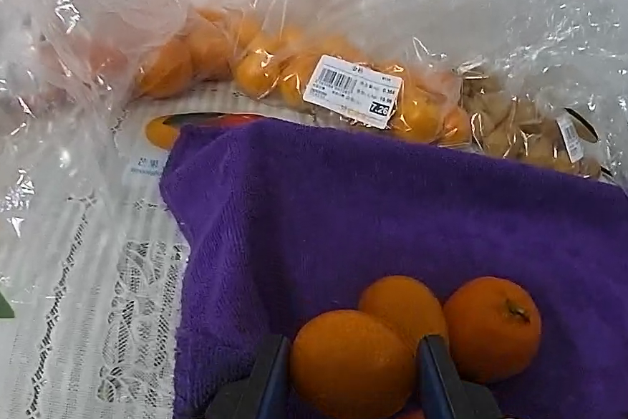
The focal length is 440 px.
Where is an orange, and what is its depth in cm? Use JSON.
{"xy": [350, 366], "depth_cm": 11.1}
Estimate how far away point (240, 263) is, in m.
0.145
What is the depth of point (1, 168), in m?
0.157
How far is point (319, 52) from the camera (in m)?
0.280
